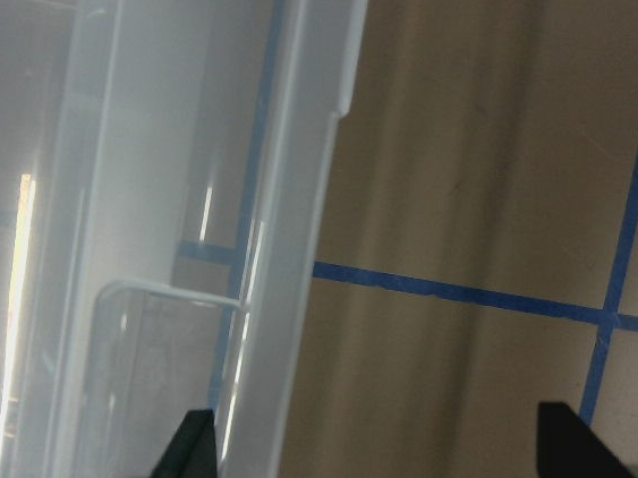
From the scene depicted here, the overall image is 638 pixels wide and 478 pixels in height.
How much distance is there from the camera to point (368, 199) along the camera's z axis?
32.2 centimetres

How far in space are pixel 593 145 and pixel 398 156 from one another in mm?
122

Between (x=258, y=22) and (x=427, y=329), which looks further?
(x=427, y=329)

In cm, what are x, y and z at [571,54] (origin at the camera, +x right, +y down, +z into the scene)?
(15.4, -11.2, 31.3)

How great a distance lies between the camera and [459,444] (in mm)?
341

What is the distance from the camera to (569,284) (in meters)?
0.330

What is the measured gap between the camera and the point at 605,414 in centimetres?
34.1

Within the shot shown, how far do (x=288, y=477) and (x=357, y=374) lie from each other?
0.081 meters

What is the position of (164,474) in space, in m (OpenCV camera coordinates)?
(-0.033, 0.050, 0.114)

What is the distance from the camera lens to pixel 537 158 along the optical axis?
32.0cm

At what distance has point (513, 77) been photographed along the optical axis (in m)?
0.315

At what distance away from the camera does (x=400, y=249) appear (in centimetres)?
32.6

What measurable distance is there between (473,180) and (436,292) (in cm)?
7.3

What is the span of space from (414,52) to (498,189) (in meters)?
0.098

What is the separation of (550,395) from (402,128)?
0.645 feet

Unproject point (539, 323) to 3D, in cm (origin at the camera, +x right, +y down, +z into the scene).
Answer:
(14.1, 5.4, 33.3)

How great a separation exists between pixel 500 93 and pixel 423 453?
23.3 cm

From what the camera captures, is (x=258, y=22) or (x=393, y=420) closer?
(x=258, y=22)

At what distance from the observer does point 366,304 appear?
329 millimetres

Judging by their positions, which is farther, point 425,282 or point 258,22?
point 425,282

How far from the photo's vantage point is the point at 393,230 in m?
0.324
